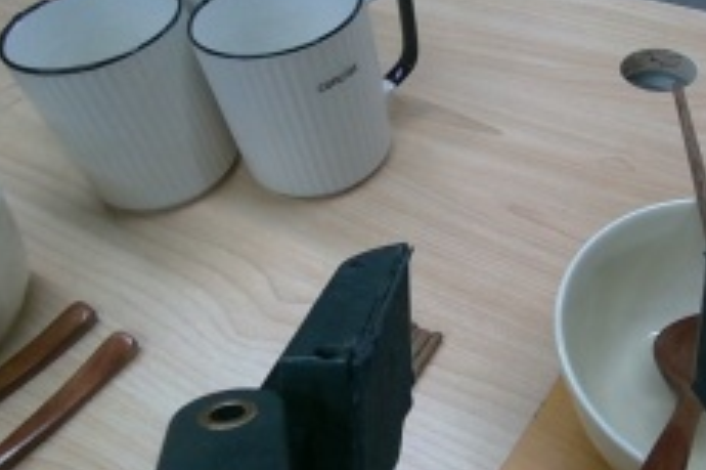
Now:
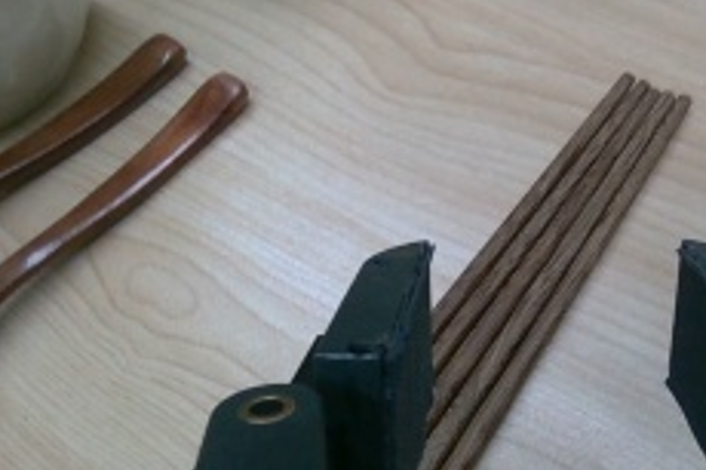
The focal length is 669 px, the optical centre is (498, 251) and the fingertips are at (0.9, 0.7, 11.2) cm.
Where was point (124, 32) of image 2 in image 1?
[54, 297]
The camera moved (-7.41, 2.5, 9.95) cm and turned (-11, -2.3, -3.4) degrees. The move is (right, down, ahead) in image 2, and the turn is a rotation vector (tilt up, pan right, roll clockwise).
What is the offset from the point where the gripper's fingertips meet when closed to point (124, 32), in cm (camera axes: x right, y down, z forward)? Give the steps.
Match in image 1: (54, 297)
Lens distortion: small
Without the rotation = (54, 297) rotated by (11, 2.3, 3.4) degrees = (90, 143)
Parallax in y = 143 - 32 = 111 px
Pixels from centre = 143 - 251 = -108 px
Depth = (focal length × move down - pixels from centre × move ahead) / parallax = (669 × 2.5 - (-108) × 9.95) / 111 = (1672.5 - (-1074.6)) / 111 = 2747.1 / 111 = 24.7 cm
Right of the camera = (x - centre x) × depth / focal length = (124 - 498) × 24.7 / 669 = -13.8 cm
Down from the camera = (y - centre y) × depth / focal length = (32 - 251) × 24.7 / 669 = -8.1 cm
Offset = (right, down, depth) - fingertips = (-13.8, -8.1, 24.7) - (0.9, 0.7, 11.2) = (-14.7, -8.8, 13.5) cm
If I closed now, would that point be between the fingertips? no
